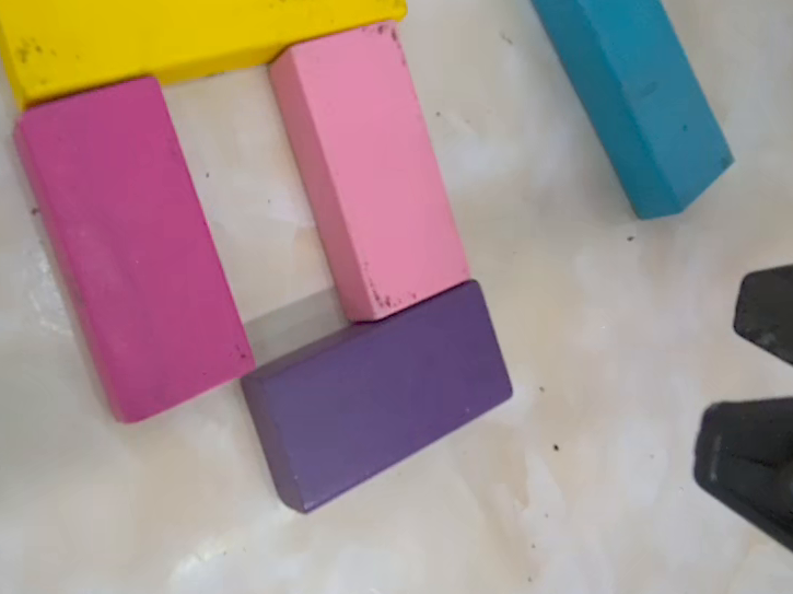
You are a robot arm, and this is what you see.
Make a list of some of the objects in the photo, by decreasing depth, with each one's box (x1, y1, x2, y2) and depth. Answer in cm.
1. pink block: [270, 23, 470, 322]; 16.5 cm
2. purple block: [242, 281, 512, 512]; 15.7 cm
3. pink block: [15, 77, 254, 422]; 14.2 cm

